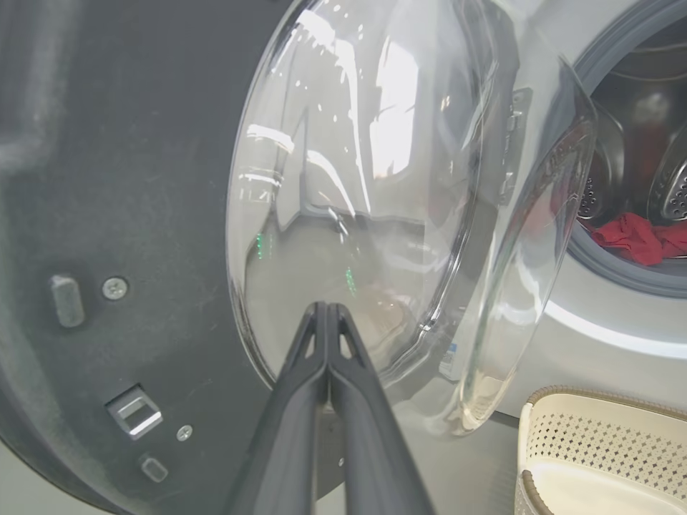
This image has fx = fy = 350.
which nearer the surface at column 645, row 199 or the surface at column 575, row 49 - The surface at column 575, row 49
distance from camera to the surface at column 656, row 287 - 435 millimeters
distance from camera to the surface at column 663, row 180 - 637 millimeters
